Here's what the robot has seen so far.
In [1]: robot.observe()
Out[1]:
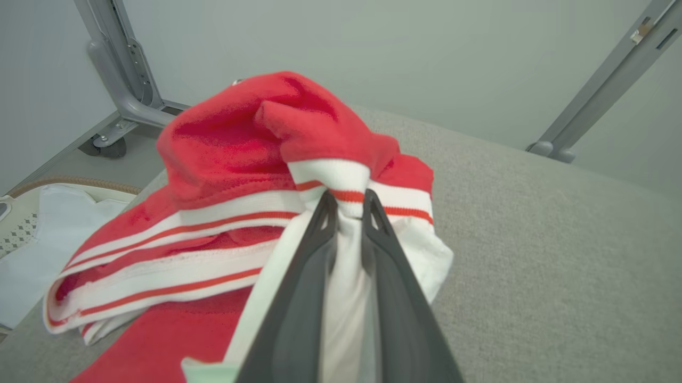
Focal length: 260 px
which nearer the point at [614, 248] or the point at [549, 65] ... the point at [614, 248]
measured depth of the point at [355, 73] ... 55.0 cm
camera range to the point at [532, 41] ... 43.3 cm
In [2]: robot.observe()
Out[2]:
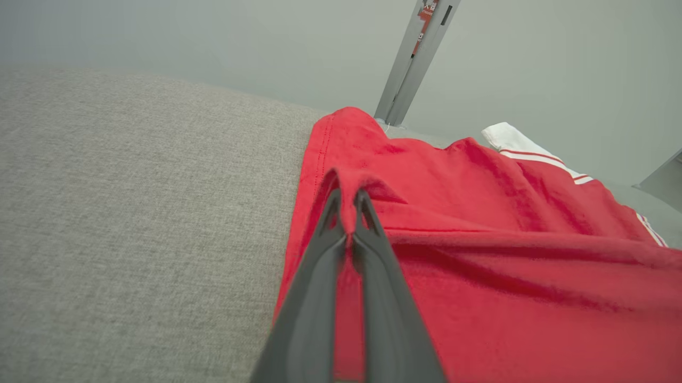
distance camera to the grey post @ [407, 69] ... 56.4 cm
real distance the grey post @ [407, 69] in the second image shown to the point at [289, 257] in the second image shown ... 54.0 cm
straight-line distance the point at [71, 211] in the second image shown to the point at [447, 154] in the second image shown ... 31.0 cm
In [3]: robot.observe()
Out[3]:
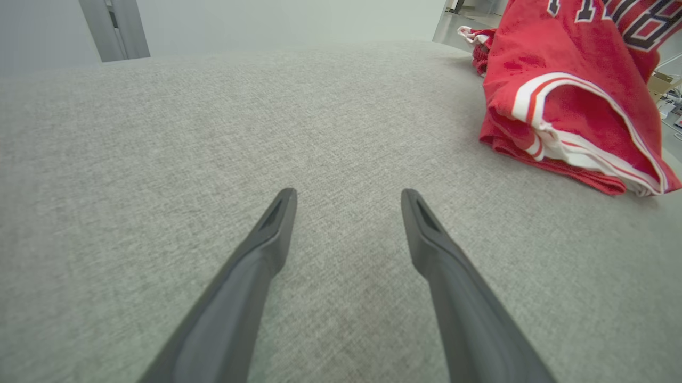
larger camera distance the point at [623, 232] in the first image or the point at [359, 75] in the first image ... the point at [359, 75] in the first image
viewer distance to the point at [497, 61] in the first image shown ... 46.9 cm
